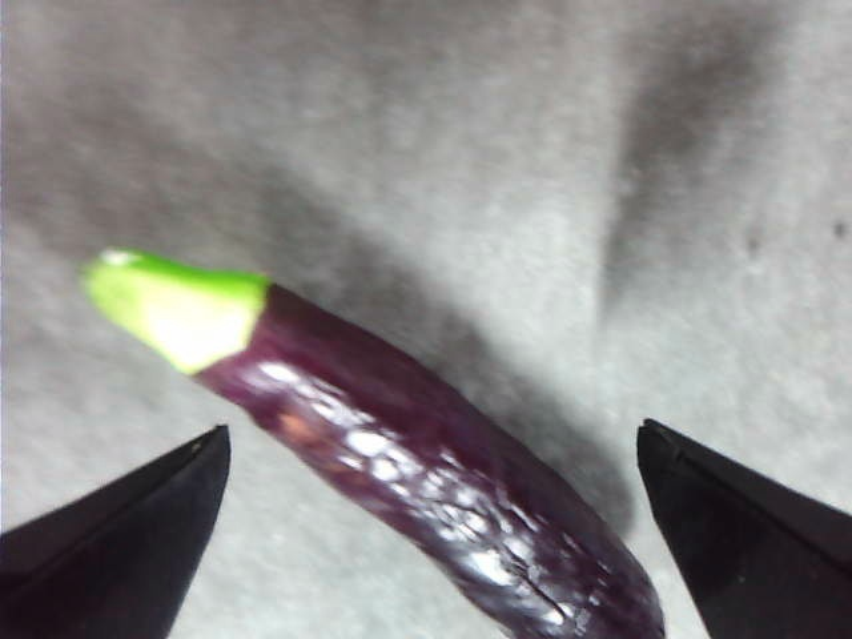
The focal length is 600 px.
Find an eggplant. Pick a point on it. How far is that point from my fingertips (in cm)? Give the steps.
Where the fingertips would meet: at (435, 442), depth: about 13.3 cm
Eggplant: at (426, 481), depth: about 13.5 cm
Forward = object depth - fingertip depth = 13.5 - 13.3 = 0.2 cm
Right of the fingertips: about -0.2 cm
Down from the fingertips: about 0.9 cm
Total distance = sqrt(forward^2 + right^2 + down^2) = sqrt(0.2^2 + (-0.2)^2 + 0.9^2) = 0.9 cm
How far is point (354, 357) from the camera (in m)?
0.128
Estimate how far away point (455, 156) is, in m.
0.142
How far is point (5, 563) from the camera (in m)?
0.076
